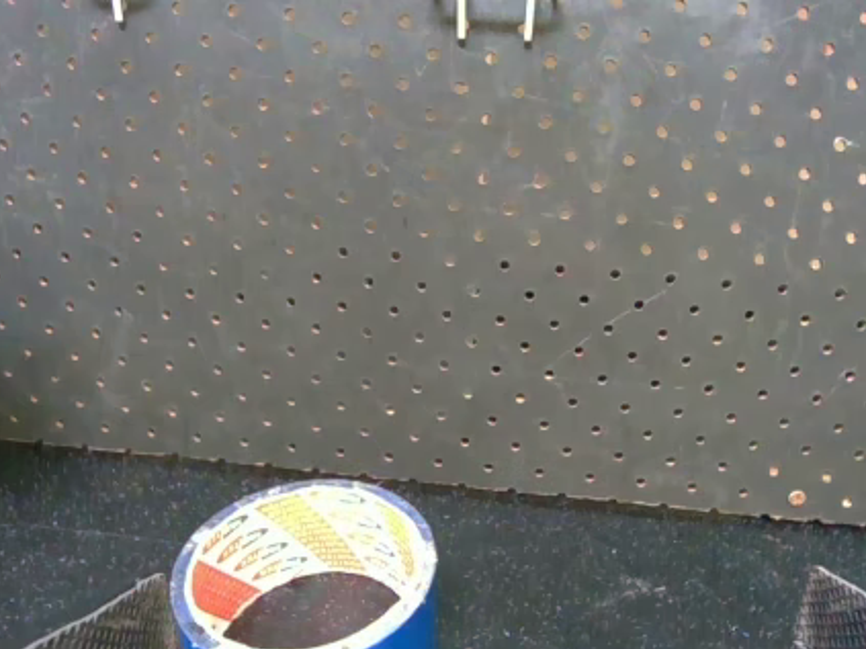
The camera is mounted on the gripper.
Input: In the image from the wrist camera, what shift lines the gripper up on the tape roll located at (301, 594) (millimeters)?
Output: 82 millimeters to the left, 145 millimeters down
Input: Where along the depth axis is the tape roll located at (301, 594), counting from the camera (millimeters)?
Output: ~286 millimeters
